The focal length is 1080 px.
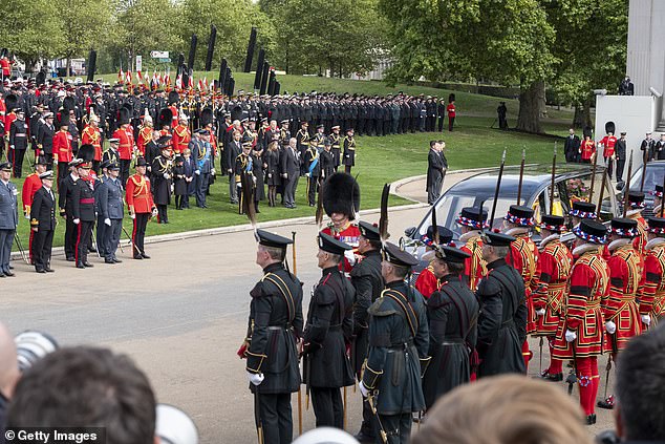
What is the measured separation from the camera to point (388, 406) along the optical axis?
26.9 feet

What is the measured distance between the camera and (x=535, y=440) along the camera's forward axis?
2.13m

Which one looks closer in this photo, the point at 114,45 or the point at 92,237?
the point at 92,237

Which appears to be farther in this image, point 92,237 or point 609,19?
point 609,19

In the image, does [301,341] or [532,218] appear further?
[532,218]

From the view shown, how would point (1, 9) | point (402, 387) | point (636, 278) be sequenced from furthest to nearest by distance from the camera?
1. point (1, 9)
2. point (636, 278)
3. point (402, 387)

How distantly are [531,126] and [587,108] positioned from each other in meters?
2.96

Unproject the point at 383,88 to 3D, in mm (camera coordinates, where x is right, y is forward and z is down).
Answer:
(2826, 59969, -7401)

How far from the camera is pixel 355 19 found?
213 ft

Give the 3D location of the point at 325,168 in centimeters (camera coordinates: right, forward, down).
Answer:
(-17, 2762, -137)

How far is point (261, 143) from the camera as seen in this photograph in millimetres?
27750

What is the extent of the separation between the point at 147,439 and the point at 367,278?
7.46 meters

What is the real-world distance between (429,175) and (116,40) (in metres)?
43.0

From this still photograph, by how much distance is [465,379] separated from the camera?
29.0 ft

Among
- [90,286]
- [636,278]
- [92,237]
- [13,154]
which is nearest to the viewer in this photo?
[636,278]

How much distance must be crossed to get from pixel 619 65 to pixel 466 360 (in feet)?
128

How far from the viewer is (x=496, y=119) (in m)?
56.8

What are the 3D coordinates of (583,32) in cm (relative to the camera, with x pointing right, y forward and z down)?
(1111, 4775, -840)

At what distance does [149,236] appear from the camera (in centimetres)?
2059

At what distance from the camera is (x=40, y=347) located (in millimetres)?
3246

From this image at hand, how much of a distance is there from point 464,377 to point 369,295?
131 cm

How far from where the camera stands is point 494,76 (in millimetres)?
46281

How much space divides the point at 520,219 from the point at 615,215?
15.1 ft
